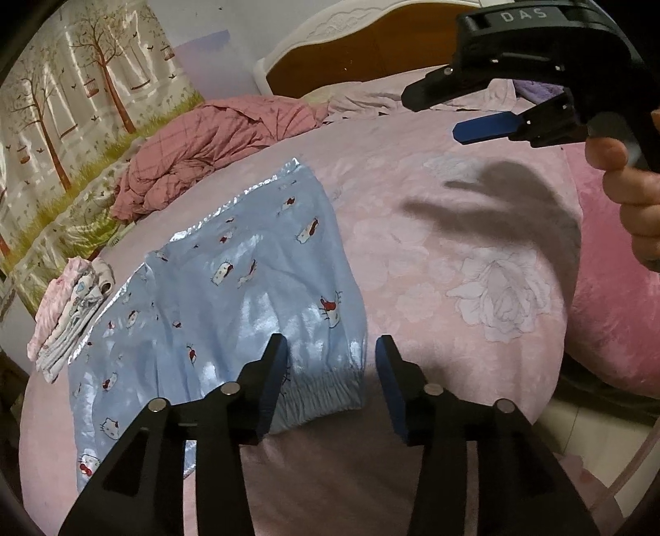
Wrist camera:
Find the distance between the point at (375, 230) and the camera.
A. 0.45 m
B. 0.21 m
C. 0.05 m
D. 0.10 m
B
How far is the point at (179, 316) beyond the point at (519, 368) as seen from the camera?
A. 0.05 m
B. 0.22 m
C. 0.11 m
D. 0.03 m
C
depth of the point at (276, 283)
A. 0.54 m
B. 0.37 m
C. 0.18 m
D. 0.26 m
C
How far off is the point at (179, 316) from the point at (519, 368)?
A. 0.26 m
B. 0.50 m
A
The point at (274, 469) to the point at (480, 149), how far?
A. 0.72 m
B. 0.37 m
B
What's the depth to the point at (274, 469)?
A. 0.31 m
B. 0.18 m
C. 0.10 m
C
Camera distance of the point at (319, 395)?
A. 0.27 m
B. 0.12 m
B
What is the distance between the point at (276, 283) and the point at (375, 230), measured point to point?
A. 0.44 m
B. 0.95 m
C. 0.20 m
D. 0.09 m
D
